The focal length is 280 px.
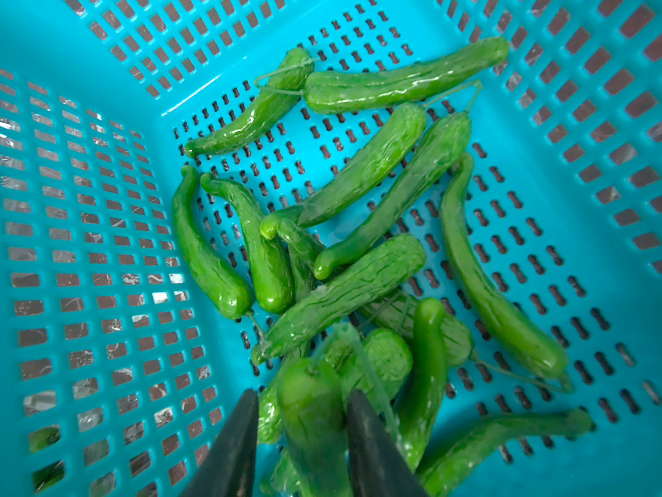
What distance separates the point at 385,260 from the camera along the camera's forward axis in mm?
149

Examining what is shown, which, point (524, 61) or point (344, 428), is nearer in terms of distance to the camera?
point (344, 428)

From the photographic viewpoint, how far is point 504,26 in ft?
0.526

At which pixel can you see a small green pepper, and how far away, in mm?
(309, 413), 83 mm

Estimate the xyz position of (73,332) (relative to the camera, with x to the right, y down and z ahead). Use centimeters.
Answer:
(-11.3, 3.4, 11.0)

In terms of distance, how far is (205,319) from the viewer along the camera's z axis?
17.7cm

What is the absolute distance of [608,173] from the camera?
14.3 centimetres

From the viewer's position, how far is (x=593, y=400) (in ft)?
0.493

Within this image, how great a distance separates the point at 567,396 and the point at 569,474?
0.032 m

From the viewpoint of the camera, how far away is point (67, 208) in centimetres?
13.0

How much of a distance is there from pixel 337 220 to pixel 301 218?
0.088ft

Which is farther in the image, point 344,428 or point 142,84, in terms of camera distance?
point 142,84

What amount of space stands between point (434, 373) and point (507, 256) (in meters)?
0.076

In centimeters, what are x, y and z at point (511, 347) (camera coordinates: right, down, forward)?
(8.5, 4.4, 14.5)

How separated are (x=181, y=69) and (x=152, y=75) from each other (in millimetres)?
22

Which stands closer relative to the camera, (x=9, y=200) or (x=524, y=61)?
(x=9, y=200)

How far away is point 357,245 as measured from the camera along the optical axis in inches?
6.30

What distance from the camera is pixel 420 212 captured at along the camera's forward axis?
0.582 feet
